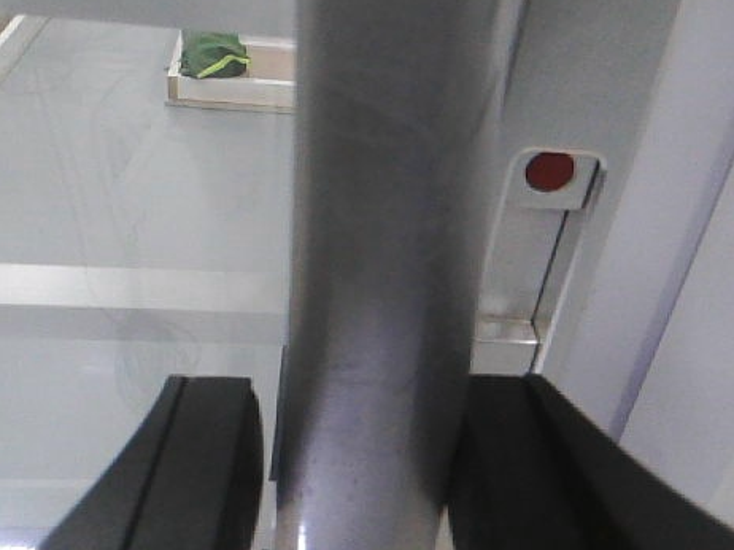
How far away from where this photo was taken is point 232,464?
9.1 centimetres

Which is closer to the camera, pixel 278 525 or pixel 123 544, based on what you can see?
pixel 123 544

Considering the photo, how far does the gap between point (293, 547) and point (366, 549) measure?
11 millimetres

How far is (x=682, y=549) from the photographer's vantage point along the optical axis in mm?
76

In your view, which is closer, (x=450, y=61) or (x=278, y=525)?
(x=450, y=61)

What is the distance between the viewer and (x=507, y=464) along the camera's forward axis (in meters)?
0.096

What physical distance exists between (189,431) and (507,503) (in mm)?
38

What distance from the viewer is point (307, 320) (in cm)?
9.6

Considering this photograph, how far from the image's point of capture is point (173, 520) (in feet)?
0.270

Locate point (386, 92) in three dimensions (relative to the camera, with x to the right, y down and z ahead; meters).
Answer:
(0.002, -0.018, 0.079)

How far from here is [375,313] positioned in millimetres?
92

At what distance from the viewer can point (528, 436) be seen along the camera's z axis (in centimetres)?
10.1

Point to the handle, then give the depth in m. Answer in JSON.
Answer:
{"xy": [386, 183], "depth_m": 0.083}

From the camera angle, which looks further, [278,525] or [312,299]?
[278,525]

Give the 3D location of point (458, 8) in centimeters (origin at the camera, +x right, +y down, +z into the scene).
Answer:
(0.9, -2.6, 7.5)

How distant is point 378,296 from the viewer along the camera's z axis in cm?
9.1

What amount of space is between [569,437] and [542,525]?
0.54 inches

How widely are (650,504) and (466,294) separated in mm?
29
